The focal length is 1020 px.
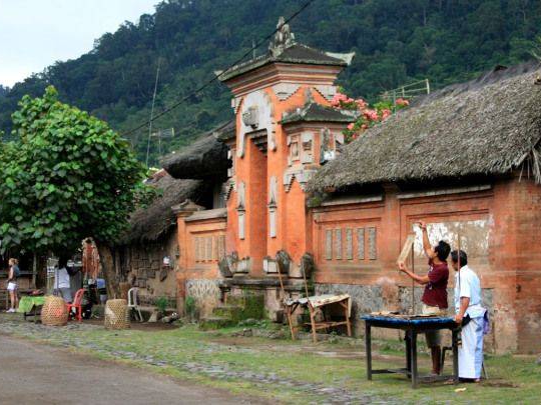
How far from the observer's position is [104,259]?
29.4 meters

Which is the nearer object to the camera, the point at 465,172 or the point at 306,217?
the point at 465,172

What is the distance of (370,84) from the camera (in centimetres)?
5121

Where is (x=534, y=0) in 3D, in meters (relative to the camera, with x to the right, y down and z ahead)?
(13.27, -10.18, 51.40)

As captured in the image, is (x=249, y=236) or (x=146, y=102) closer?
(x=249, y=236)

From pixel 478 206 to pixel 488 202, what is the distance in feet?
0.80

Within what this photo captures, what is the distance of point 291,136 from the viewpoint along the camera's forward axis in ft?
71.8

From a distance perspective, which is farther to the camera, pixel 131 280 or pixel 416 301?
pixel 131 280

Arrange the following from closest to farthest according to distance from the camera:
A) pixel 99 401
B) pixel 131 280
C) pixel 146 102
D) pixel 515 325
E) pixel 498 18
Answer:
pixel 99 401
pixel 515 325
pixel 131 280
pixel 498 18
pixel 146 102

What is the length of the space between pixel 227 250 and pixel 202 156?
3094mm

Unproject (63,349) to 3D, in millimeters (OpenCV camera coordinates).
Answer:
(-3768, 2683, 18523)

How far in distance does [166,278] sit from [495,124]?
48.9ft

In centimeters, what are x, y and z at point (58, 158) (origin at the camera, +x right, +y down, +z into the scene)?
(-552, -115, 2650)

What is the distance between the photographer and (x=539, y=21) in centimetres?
5002

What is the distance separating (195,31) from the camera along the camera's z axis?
73.4m

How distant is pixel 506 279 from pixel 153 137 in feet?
158

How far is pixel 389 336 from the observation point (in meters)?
18.9

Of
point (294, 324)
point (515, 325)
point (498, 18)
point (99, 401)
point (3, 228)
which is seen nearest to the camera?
point (99, 401)

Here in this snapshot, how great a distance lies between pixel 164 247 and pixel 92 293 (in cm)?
618

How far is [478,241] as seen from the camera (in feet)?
54.8

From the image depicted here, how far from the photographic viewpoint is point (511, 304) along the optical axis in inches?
621

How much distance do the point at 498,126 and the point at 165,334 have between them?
9.32 metres

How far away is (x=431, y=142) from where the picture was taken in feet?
59.0
